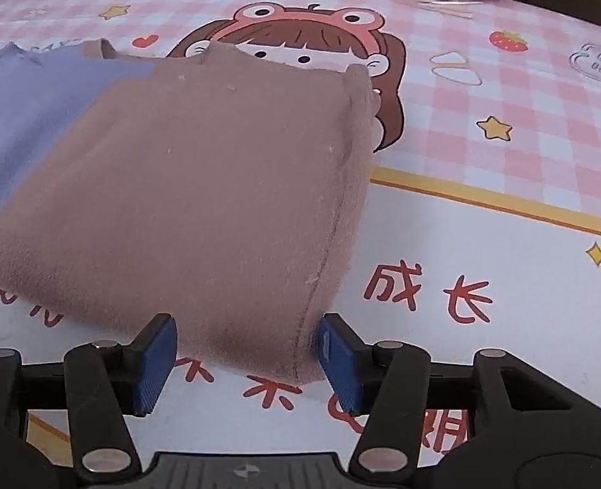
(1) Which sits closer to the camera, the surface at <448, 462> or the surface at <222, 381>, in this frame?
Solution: the surface at <448, 462>
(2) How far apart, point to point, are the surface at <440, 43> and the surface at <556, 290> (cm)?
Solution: 24.2 cm
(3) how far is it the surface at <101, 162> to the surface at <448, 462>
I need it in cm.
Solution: 20.4 cm
